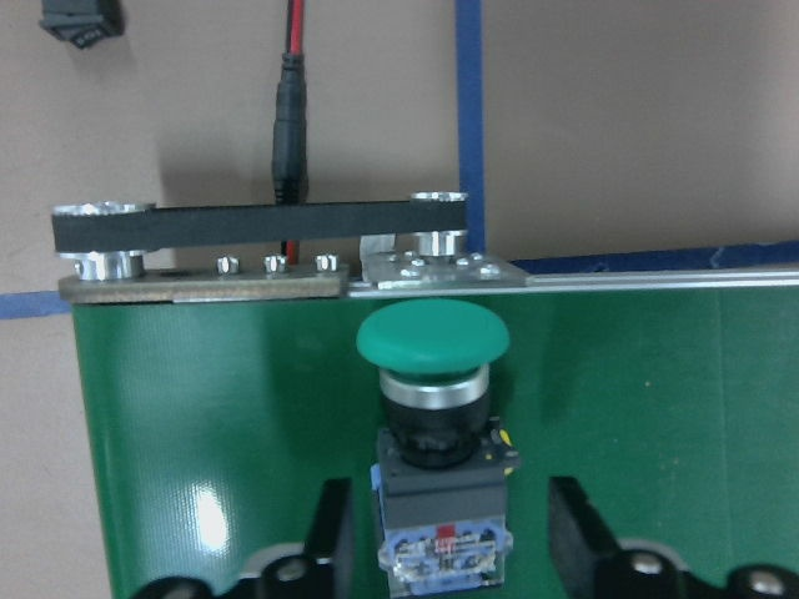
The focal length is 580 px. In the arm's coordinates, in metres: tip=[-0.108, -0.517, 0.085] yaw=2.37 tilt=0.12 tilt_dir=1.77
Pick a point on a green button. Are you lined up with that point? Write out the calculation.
Green button: pixel (435, 353)
Spot straight below the gripper: (447, 509)
Offset right in the picture: about -0.004 m
Offset up in the picture: about 0.047 m
Picture right, in the arm's axes = (cos(yaw), sin(yaw)) = (cos(2.37), sin(2.37)) = (-0.717, 0.697)
Picture up, in the arm's axes = (-sin(yaw), cos(yaw)) = (-0.697, -0.717)
Move = offset right * picture right + offset up * picture up = -0.004 * (-0.717, 0.697) + 0.047 * (-0.697, -0.717) = (-0.030, -0.036) m
New position = tip + move = (-0.108, -0.517) + (-0.030, -0.036) = (-0.138, -0.553) m
Distance to move = sqrt((-0.030)^2 + (-0.036)^2) = 0.047 m
Lined up (within 0.02 m)? 0.047 >= 0.02, so no
